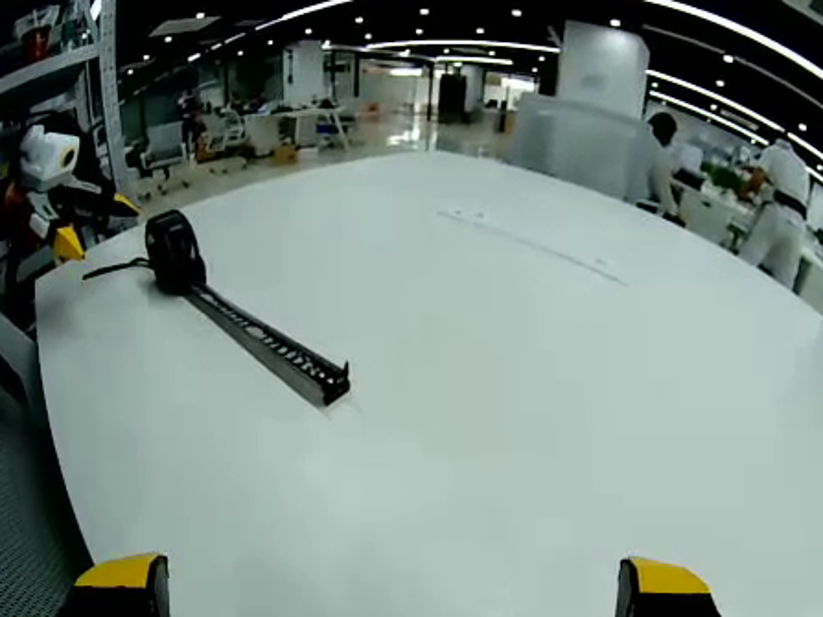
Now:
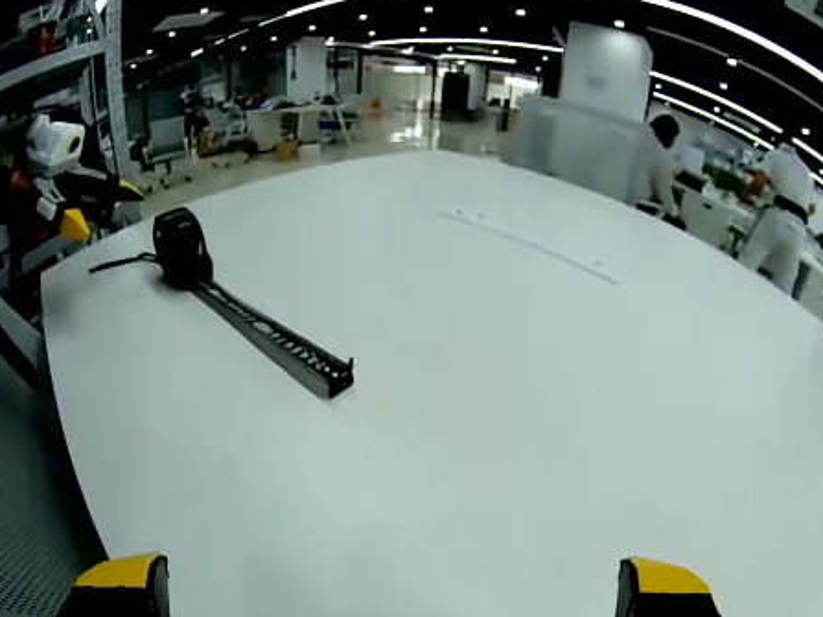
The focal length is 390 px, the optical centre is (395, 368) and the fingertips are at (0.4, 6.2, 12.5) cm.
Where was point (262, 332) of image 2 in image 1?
[255, 337]
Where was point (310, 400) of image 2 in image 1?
[305, 407]
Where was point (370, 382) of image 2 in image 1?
[367, 383]
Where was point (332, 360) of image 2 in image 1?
[327, 365]
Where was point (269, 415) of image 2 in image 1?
[265, 420]
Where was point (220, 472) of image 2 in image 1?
[212, 481]
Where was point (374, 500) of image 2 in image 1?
[373, 508]
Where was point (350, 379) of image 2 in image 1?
[346, 385]
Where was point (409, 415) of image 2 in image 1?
[408, 419]
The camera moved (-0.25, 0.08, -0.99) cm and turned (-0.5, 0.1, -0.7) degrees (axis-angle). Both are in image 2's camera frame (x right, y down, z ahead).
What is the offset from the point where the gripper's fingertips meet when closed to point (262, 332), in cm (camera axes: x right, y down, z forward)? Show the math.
In image 1: (255, 337)
Lens distortion: small
With the camera's turn undone = (255, 337) rotated by (0.5, -0.1, 0.7) degrees = (255, 332)
Parallax in x = 255 - 262 = -7 px, too small to triangulate
Depth by eye ~ 31.8 cm
Right of the camera ~ -11.4 cm
Down from the camera ~ -3.1 cm
From the fingertips = (right, down, depth) - fingertips = (-11.4, -3.1, 31.8) - (0.4, 6.2, 12.5) = (-11.8, -9.3, 19.3) cm
Between the fingers? no
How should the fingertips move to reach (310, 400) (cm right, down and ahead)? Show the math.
In image 1: (305, 407)
Lens distortion: small
With the camera's turn undone = (305, 407) rotated by (0.5, -0.1, 0.7) degrees = (304, 402)
Parallax in x = 304 - 310 = -6 px, too small to triangulate
Depth by eye ~ 27.5 cm
Right of the camera = (x - centre x) * depth / focal length = (310 - 395) * 27.5 / 390 = -6.0 cm
Down from the camera = (y - centre y) * depth / focal length = (400 - 368) * 27.5 / 390 = 2.3 cm
From the fingertips = (right, down, depth) - fingertips = (-6.0, 2.3, 27.5) - (0.4, 6.2, 12.5) = (-6.4, -3.9, 15.0) cm
Between the fingers? no
